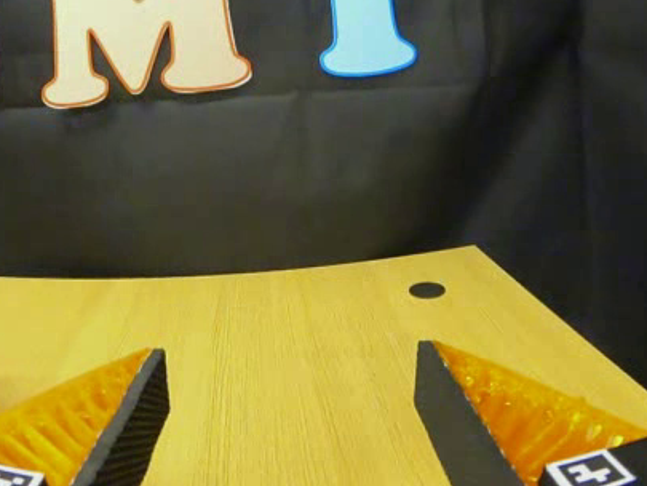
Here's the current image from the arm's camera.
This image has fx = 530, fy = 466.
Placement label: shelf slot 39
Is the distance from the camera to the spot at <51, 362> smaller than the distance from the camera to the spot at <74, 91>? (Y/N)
Y.
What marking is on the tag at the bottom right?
A black and white square pattern.
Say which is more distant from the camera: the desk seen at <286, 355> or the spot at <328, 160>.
The spot at <328, 160>.
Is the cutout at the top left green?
No, it's cream with a brown edge.
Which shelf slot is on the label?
The label says shelf slot 39.
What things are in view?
A table, dark cloth, two letter cutouts and gripper fingers.
